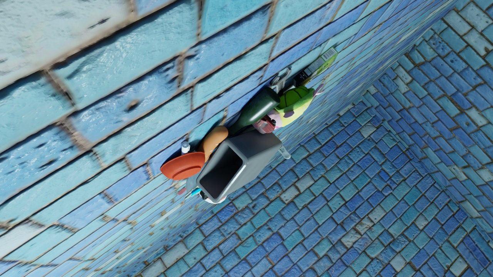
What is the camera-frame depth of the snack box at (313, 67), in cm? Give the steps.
Edges: (294, 85), (337, 51)
Actual span across the view ≈ 16.6 cm
Apparent span = sqrt((337 - 294)^2 + (85 - 51)^2) = 55 px
Focal length ≈ 350 px
Depth = focal length * actual span / apparent span = 350 * 16.6 / 55 = 105.6 cm
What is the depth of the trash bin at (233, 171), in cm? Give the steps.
Edges: (272, 133), (212, 202)
Actual span across the view ≈ 27.4 cm
Apparent span = sqrt((272 - 212)^2 + (202 - 133)^2) = 91 px
Depth = focal length * actual span / apparent span = 350 * 27.4 / 91 = 105.4 cm
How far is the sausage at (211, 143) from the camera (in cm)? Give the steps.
Edges: (224, 126), (205, 162)
Actual span across the view ≈ 10.8 cm
Apparent span = sqrt((224 - 205)^2 + (162 - 126)^2) = 41 px
Depth = focal length * actual span / apparent span = 350 * 10.8 / 41 = 92.2 cm
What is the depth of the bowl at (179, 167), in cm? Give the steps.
Edges: (162, 173), (204, 155)
Actual span across the view ≈ 11.9 cm
Apparent span = sqrt((204 - 162)^2 + (173 - 155)^2) = 46 px
Depth = focal length * actual span / apparent span = 350 * 11.9 / 46 = 90.5 cm
